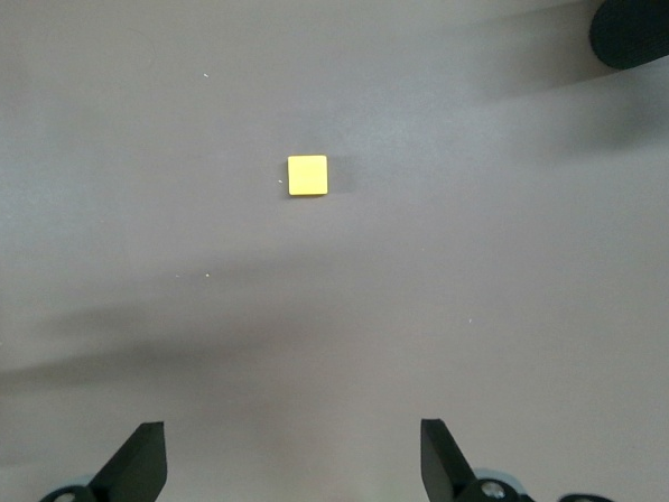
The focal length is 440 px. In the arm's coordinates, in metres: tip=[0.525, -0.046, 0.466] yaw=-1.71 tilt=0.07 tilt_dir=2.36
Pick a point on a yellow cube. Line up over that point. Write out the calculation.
Yellow cube: at (308, 168)
Spot straight below the gripper: (325, 256)
Error right in the picture ~ -0.020 m
Error up in the picture ~ 0.120 m
Picture right, in the arm's axes = (cos(yaw), sin(yaw)) = (cos(-1.71), sin(-1.71)) = (-0.139, -0.990)
Picture up, in the arm's axes = (-sin(yaw), cos(yaw)) = (0.990, -0.139)
Move = error right * picture right + error up * picture up = -0.020 * (-0.139, -0.990) + 0.120 * (0.990, -0.139) = (0.122, 0.003) m
New position = tip + move = (0.525, -0.046) + (0.122, 0.003) = (0.647, -0.043) m
Distance to move = sqrt(0.122**2 + 0.003**2) = 0.122 m
Lined up before moving (within 0.02 m)? 0.122 >= 0.02, so no
